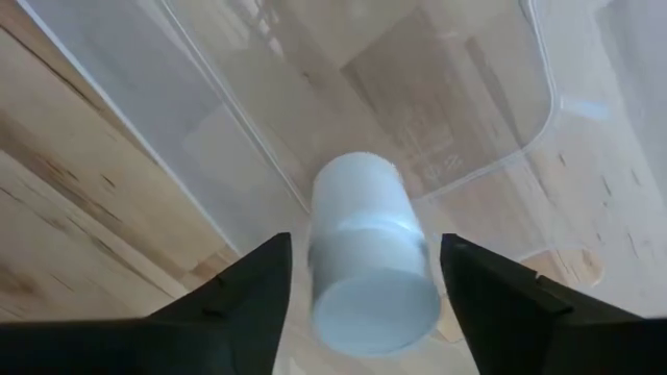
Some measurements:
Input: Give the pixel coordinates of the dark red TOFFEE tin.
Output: No dark red TOFFEE tin visible
Input: Find the pill bottle and give the pixel.
Output: [371, 255]
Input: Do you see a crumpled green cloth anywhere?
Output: No
